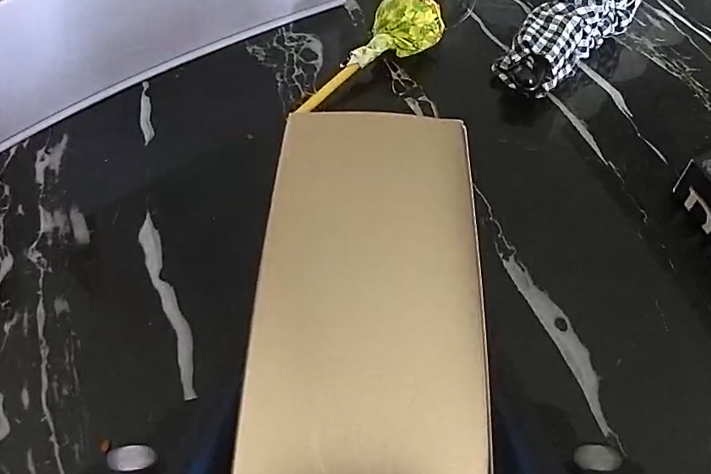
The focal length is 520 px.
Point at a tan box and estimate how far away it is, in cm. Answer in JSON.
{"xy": [363, 449], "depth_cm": 8.3}
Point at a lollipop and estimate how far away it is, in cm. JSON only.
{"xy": [410, 23], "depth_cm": 18.6}
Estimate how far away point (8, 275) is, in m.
0.142
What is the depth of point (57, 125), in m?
0.182
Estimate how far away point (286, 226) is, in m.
0.108
